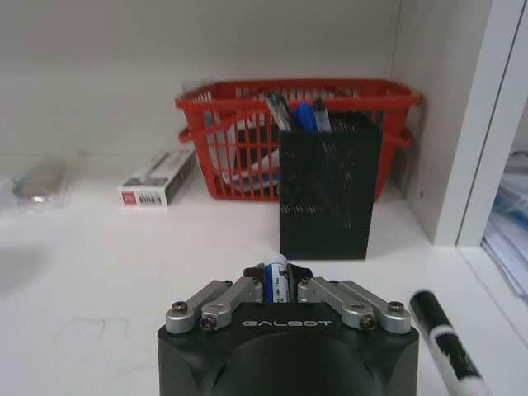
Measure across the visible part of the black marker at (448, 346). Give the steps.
True size ≈ 1.8 cm
Opposite edges: (432, 355), (460, 340)
Size in the image = √((460 − 432)² + (355 − 340)²) = 32 px
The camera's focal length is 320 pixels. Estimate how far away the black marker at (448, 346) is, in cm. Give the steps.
Depth = focal length × true size ÷ size in the image = 320 × 1.8 ÷ 32 = 18.0 cm
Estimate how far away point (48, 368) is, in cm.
18.7
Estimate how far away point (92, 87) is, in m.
0.501
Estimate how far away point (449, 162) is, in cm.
25.5
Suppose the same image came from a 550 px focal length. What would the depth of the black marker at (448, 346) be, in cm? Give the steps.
Depth = focal length × true size ÷ size in the image = 550 × 1.8 ÷ 32 = 30.9 cm
